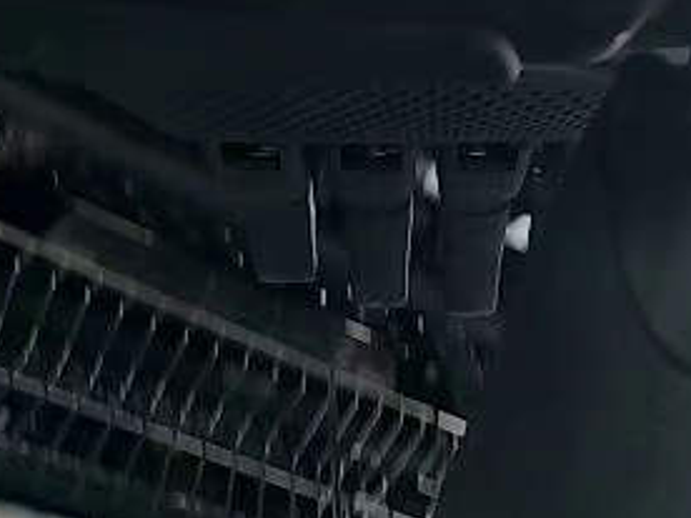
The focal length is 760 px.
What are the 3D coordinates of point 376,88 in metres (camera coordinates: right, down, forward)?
(0.003, -0.015, 0.066)

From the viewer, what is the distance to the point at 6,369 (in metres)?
0.466

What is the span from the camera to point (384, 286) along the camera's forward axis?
0.169m

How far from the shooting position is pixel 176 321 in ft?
1.584

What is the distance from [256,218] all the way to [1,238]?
1.164 ft

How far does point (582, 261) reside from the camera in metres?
0.059

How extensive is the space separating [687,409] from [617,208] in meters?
0.016

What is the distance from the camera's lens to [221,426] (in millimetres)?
497

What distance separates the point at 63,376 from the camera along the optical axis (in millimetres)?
471

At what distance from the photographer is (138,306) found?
477 millimetres

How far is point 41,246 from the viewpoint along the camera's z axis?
1.519 feet

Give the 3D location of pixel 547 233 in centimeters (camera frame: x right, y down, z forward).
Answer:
(1.8, -0.2, 6.5)

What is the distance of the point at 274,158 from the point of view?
122mm

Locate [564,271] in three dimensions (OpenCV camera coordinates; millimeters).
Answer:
(18, 1, 61)

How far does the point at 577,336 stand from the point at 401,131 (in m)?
0.035
